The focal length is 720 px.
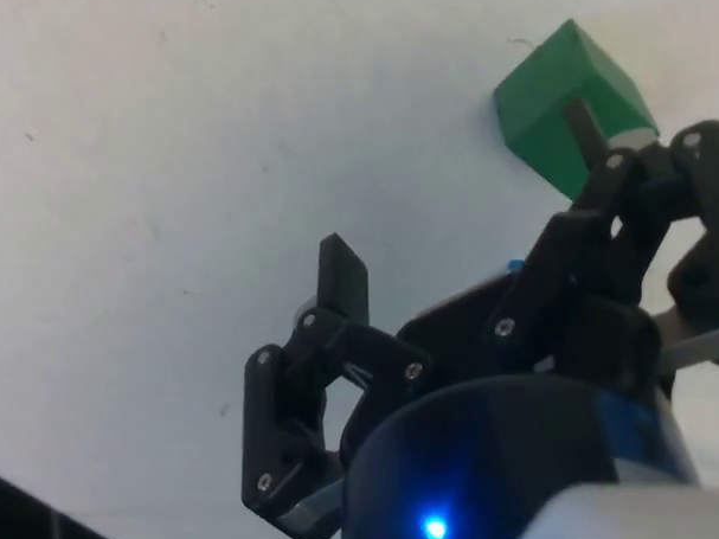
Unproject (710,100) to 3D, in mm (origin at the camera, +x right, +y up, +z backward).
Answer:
(175, 84, -364)

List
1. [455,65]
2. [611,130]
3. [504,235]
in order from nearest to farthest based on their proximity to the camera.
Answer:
1. [611,130]
2. [455,65]
3. [504,235]

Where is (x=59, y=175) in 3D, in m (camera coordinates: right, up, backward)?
(-0.165, 0.051, -0.399)

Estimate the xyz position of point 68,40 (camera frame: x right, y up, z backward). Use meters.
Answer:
(-0.138, 0.109, -0.347)

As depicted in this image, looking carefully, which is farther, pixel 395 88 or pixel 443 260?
pixel 443 260

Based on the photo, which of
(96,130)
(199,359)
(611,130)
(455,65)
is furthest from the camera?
(199,359)

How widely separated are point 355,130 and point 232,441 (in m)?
0.304

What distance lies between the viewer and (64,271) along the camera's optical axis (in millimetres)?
449

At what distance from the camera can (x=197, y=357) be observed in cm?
50.3

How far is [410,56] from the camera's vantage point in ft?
1.150

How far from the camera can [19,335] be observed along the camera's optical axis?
48.9 cm

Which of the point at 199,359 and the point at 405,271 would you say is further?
the point at 199,359

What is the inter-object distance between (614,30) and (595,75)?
0.056m

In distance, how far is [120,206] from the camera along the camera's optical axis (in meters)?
0.414

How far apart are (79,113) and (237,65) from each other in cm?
8.8

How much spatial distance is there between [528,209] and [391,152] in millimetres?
88

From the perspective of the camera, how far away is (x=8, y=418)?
554 mm

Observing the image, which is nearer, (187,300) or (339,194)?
(339,194)

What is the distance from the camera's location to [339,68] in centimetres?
35.5

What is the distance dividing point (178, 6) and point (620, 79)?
0.204 metres

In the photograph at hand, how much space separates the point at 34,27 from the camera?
13.49 inches

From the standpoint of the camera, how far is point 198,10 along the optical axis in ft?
1.103

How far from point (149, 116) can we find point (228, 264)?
107 millimetres
